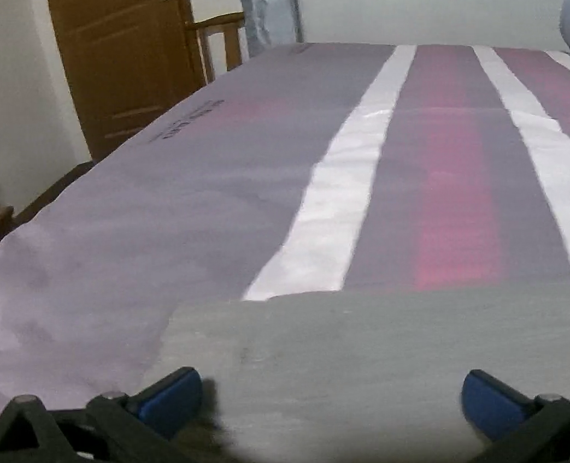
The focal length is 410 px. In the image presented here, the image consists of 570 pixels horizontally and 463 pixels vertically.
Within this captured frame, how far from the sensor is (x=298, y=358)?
15.7 cm

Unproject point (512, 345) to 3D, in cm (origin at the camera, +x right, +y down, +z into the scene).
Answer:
(9.9, 4.9, 15.3)

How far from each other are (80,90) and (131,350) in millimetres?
2033

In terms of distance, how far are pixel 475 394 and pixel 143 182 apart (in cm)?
37.9

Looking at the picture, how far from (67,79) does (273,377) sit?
2.175 meters

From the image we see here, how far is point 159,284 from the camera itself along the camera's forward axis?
265 mm

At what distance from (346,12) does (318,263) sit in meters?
1.428

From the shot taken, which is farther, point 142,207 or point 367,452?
point 142,207

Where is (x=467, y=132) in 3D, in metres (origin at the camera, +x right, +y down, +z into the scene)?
(0.189, -0.109, 0.392)

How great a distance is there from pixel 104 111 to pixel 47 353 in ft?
6.297

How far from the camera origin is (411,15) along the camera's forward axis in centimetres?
131.5

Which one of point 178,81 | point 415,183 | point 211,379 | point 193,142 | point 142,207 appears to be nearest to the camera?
point 211,379

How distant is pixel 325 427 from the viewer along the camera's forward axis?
5.11 inches

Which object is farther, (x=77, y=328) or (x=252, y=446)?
(x=77, y=328)

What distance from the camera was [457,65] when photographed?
2.261 feet

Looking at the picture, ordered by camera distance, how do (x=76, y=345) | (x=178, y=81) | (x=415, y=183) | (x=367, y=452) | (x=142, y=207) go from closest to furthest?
(x=367, y=452) → (x=76, y=345) → (x=415, y=183) → (x=142, y=207) → (x=178, y=81)

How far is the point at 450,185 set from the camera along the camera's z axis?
307 mm

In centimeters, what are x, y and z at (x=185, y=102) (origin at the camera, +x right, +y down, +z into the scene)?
(-17.7, -22.7, 67.6)

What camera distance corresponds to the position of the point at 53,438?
0.214ft

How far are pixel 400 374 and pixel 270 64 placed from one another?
33.62 inches

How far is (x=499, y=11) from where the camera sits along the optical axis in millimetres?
1198

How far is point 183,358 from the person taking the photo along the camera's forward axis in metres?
0.160

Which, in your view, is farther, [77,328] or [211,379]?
[77,328]
